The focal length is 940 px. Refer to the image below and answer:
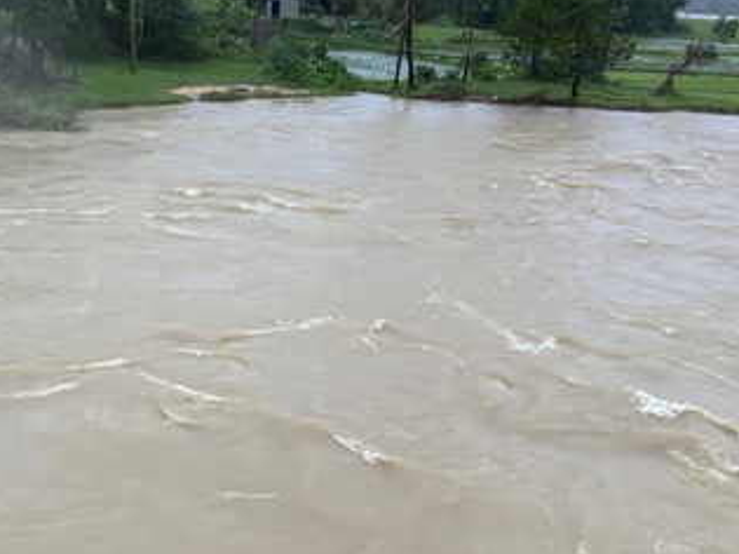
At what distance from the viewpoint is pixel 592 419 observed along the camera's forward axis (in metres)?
8.64

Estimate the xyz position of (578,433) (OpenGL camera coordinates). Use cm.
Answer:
(178, -137, -838)

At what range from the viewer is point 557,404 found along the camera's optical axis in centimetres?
886

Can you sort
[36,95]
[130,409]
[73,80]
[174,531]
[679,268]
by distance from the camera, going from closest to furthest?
[174,531]
[130,409]
[679,268]
[36,95]
[73,80]

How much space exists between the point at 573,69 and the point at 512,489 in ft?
104

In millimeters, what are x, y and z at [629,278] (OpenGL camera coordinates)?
(3424, -55, -13213)

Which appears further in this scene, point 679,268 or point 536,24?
point 536,24

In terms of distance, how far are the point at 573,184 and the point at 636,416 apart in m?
11.5

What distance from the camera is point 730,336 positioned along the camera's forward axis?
36.6 ft

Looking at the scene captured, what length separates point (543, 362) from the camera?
387 inches

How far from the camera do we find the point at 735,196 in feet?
64.1

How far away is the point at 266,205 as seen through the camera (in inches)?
616

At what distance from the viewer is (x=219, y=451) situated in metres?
7.38

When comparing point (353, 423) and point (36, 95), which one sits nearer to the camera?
point (353, 423)

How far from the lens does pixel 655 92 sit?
3634 cm

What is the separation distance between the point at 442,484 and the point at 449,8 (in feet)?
170

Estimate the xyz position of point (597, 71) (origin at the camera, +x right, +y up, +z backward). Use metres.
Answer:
(8.32, 7.55, -37.53)

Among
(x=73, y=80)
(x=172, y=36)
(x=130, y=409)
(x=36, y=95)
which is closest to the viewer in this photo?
(x=130, y=409)

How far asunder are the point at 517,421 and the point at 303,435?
1968 mm

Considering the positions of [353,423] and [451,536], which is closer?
[451,536]

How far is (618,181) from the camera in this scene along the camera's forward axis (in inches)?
800

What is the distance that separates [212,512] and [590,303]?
21.9 feet

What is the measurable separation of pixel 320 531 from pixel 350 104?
1005 inches
